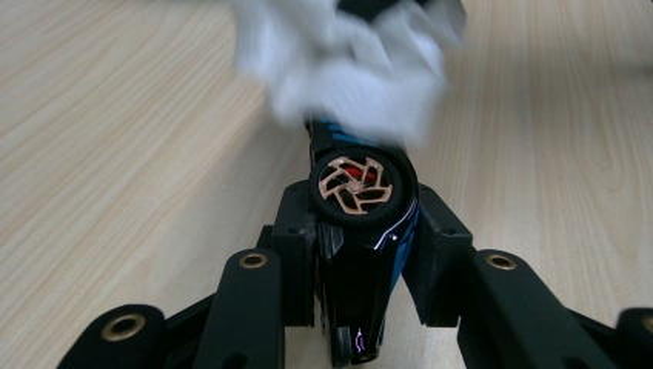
Between point (496, 217) and point (248, 263), the one more in the foreground is point (248, 263).
Comparing point (273, 219) and point (345, 309), the more distant object is point (273, 219).
In this image, the depth of the small toy car near (359, 231) is roughly 3.0 in.
Point (299, 20) is at a depth of 3.6 in.
Measured from the camera, point (610, 259) is 5.6 in away.
In camera coordinates, point (413, 159) has a depth of 6.7 in.
